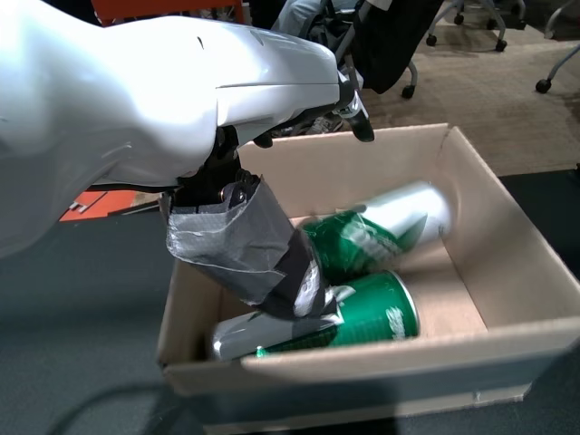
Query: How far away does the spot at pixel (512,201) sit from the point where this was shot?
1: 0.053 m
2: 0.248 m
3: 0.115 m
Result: 2
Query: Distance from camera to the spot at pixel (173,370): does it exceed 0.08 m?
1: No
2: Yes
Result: 2
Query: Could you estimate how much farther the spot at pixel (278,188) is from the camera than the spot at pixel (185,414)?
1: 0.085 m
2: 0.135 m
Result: 1
